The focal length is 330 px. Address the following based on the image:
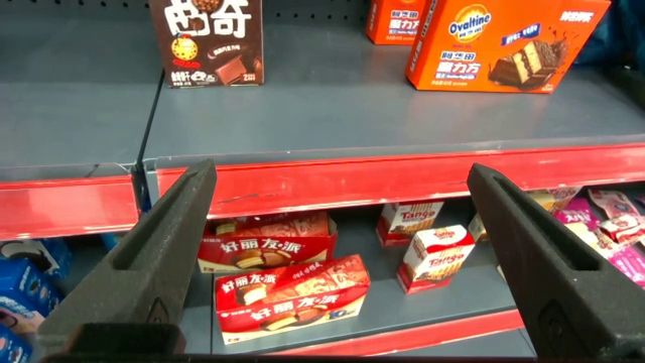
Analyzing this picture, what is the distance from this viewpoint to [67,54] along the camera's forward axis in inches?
13.36

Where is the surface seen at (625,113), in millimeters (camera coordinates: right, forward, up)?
(326, 353, 73)

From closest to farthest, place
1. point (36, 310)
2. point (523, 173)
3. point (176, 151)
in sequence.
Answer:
1. point (176, 151)
2. point (523, 173)
3. point (36, 310)

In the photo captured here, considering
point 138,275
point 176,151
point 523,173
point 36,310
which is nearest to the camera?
point 138,275

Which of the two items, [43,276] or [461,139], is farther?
[43,276]

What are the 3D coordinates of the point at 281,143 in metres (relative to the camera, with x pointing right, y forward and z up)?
(-0.032, 0.259, 0.029)

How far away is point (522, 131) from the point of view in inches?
11.97

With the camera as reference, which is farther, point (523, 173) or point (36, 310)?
point (36, 310)

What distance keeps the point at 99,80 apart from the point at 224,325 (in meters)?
0.35

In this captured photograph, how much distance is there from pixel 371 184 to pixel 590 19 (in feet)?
0.92

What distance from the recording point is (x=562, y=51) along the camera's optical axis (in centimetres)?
34.1

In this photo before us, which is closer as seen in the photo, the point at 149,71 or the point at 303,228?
the point at 149,71

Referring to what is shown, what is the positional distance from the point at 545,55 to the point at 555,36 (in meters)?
0.02

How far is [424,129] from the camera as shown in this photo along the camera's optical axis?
0.960 ft

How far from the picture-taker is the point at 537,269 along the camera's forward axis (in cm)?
8.6

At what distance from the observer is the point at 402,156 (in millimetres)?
269

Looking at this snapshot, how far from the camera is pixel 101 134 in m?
0.25

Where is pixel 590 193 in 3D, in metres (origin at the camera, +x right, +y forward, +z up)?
(0.676, 0.827, -0.031)

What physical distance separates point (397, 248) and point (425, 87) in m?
0.41

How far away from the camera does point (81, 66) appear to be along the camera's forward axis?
32.6cm

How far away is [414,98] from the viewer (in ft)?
1.10

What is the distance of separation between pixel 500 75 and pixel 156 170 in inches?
13.54

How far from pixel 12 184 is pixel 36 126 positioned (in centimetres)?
5.9
